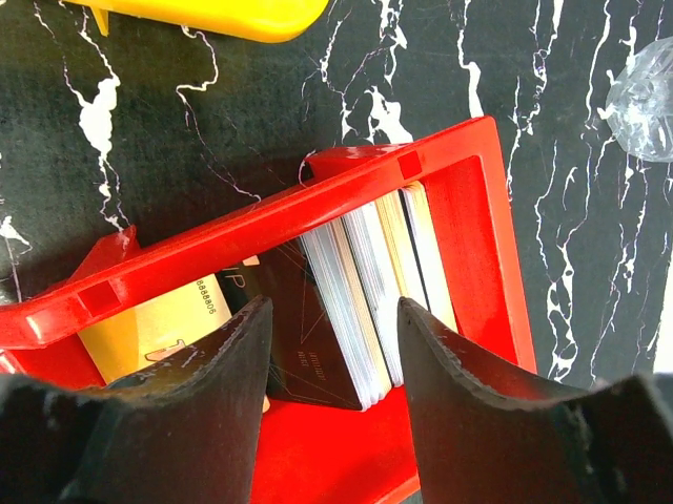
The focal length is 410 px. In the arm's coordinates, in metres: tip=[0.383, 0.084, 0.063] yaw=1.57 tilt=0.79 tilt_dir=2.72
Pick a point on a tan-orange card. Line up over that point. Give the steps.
Tan-orange card: at (157, 327)
Spot straight below the gripper: (335, 310)
Gap right in the picture ≈ -0.060 m
Gap up in the picture ≈ -0.008 m
Picture right, in the arm's axes = (cos(yaw), sin(yaw)) = (cos(1.57), sin(1.57)) = (0.001, 1.000)
Picture up, in the arm's axes = (-sin(yaw), cos(yaw)) = (-1.000, 0.001)
Move = gap right × picture right + gap up × picture up = -0.060 × (0.001, 1.000) + (-0.008) × (-1.000, 0.001) = (0.008, -0.060) m
Target = tip + move = (0.383, 0.084) + (0.008, -0.060) = (0.391, 0.024) m
Distance to move = √(0.008² + (-0.060)²) = 0.061 m
Already lined up (within 0.02 m)? 0.061 ≥ 0.02, so no
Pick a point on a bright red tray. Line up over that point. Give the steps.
Bright red tray: at (262, 226)
Spot straight below the gripper: (335, 310)
Gap right in the picture ≈ -0.031 m
Gap up in the picture ≈ 0.034 m
Picture right, in the arm's axes = (cos(yaw), sin(yaw)) = (cos(1.57), sin(1.57)) = (0.001, 1.000)
Picture up, in the arm's axes = (-sin(yaw), cos(yaw)) = (-1.000, 0.001)
Move = gap right × picture right + gap up × picture up = -0.031 × (0.001, 1.000) + 0.034 × (-1.000, 0.001) = (-0.034, -0.031) m
Target = tip + move = (0.383, 0.084) + (-0.034, -0.031) = (0.349, 0.053) m
Distance to move = √((-0.034)² + (-0.031)²) = 0.046 m
Already lined up (within 0.02 m)? 0.046 ≥ 0.02, so no
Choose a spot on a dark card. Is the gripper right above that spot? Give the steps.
Dark card: at (300, 335)
Spot straight below the gripper: (335, 310)
Gap right in the picture ≈ -0.009 m
Gap up in the picture ≈ -0.013 m
Picture right, in the arm's axes = (cos(yaw), sin(yaw)) = (cos(1.57), sin(1.57)) = (0.001, 1.000)
Picture up, in the arm's axes = (-sin(yaw), cos(yaw)) = (-1.000, 0.001)
Move = gap right × picture right + gap up × picture up = -0.009 × (0.001, 1.000) + (-0.013) × (-1.000, 0.001) = (0.013, -0.009) m
Target = tip + move = (0.383, 0.084) + (0.013, -0.009) = (0.396, 0.075) m
Distance to move = √(0.013² + (-0.009)²) = 0.016 m
Lined up (within 0.02 m)? 0.016 < 0.02, so yes
